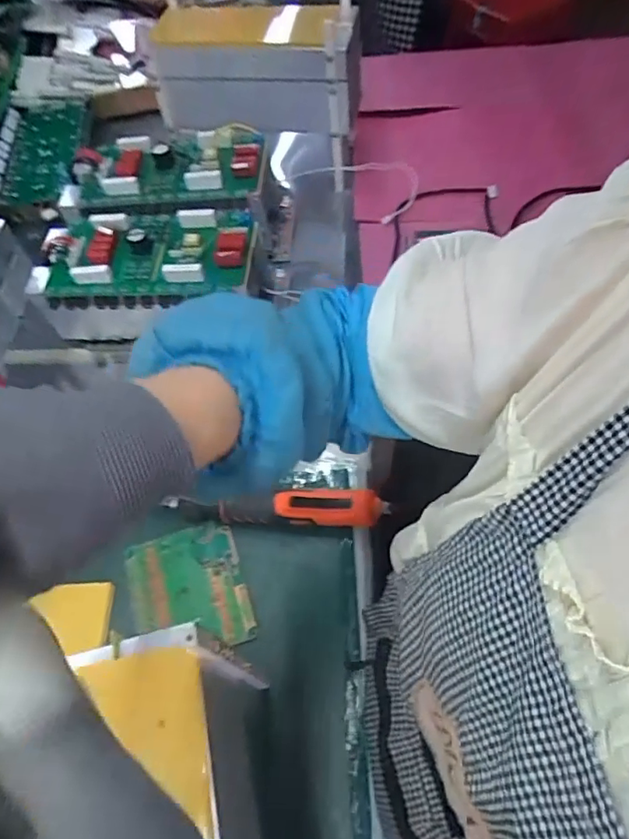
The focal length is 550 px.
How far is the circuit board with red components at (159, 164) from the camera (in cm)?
78.8
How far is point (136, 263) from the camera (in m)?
0.698
